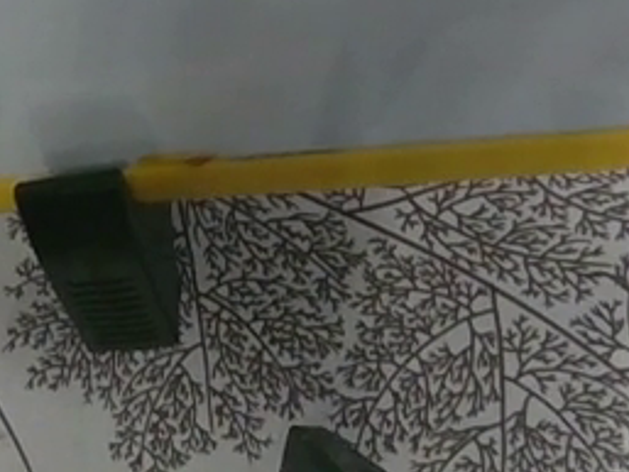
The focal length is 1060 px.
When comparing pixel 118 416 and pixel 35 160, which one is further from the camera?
pixel 118 416

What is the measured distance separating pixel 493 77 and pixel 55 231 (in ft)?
0.17

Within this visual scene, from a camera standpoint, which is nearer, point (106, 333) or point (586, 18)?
point (586, 18)

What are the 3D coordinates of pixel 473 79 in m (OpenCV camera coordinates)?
(0.015, -0.016, 0.115)

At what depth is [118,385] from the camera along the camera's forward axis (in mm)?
156

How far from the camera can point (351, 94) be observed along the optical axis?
0.381 ft

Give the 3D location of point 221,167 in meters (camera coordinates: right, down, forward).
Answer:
(-0.011, -0.008, 0.124)

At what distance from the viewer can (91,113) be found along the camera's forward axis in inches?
4.61

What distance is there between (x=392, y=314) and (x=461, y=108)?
4.4 cm

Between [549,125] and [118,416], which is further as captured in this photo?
[118,416]

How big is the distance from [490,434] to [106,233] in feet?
0.21

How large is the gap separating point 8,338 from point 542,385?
0.08 metres

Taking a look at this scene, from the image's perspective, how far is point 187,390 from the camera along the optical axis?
0.15 m

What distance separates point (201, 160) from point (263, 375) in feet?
0.14

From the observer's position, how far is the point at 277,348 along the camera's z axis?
0.509 ft

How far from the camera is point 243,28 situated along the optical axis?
0.354 ft

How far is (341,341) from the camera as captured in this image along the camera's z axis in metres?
0.15

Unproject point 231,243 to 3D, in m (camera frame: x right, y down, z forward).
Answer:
(-0.013, 0.001, 0.156)

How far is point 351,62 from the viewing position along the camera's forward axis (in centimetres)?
11.2

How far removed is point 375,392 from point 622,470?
3.4 cm

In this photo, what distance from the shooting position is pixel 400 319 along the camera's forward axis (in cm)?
15.4
